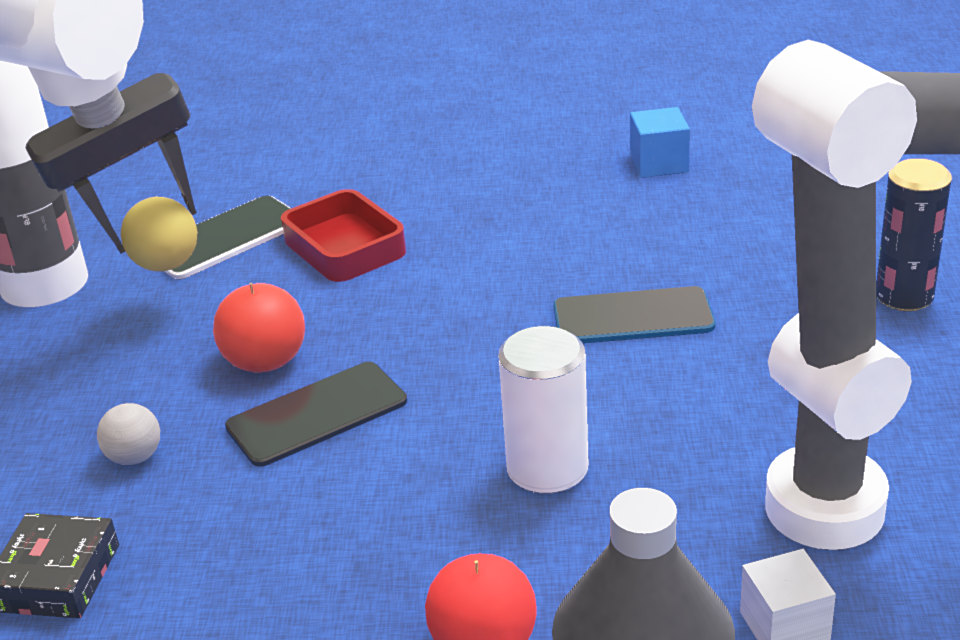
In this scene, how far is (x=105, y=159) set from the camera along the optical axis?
1.193 meters

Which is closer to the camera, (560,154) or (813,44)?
(813,44)

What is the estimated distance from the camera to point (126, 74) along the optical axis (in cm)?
182.8

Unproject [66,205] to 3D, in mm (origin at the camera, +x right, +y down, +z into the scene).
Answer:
(-406, -113, 1360)

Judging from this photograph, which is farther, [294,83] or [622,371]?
[294,83]

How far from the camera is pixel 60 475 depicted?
1.158 meters

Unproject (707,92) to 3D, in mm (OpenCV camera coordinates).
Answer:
(274, -274, 1669)

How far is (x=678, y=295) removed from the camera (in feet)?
4.272

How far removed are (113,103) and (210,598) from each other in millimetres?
426

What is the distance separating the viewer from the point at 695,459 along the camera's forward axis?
44.15 inches

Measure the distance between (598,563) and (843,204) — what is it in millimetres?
335

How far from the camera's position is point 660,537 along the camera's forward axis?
616 mm

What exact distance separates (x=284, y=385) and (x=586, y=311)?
11.30 inches

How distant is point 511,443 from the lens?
1083mm

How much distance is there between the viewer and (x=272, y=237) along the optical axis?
4.758 feet

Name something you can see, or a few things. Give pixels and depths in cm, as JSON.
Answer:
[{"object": "phone", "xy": [314, 413], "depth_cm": 119.1}]

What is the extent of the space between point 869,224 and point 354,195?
696mm

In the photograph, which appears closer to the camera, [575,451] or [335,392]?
[575,451]
